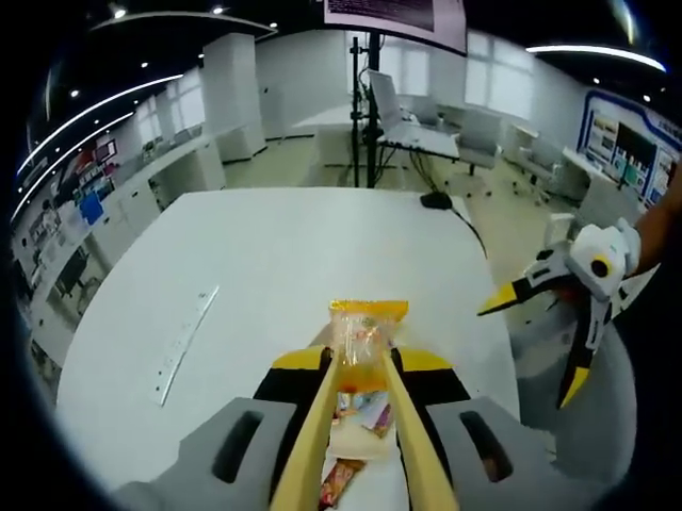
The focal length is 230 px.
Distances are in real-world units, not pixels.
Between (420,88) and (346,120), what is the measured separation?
254.2 cm

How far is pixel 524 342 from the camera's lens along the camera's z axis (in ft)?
0.94

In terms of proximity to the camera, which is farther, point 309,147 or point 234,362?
point 309,147

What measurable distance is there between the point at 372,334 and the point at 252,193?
2.513 ft

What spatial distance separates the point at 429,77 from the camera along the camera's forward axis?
299.8cm

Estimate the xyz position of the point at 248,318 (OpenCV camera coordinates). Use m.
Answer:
(-0.196, 0.120, 0.360)

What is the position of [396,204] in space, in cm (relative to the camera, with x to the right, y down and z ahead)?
(11.3, -13.6, 62.8)

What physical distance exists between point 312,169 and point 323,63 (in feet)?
7.78

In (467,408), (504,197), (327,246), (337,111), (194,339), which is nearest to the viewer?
(467,408)

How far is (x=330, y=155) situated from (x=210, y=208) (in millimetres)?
1894

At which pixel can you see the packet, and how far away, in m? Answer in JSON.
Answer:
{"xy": [367, 339], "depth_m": 0.128}

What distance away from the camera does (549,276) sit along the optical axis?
0.19 meters

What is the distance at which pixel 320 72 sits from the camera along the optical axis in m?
3.14

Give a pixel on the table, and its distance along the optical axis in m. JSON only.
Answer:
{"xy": [277, 256], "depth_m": 0.484}

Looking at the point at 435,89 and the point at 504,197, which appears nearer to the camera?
the point at 504,197

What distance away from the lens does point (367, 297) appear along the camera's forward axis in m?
0.40

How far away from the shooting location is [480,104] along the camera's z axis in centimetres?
311.7

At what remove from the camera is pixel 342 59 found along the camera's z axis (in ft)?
9.61

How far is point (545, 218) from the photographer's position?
6.247 ft
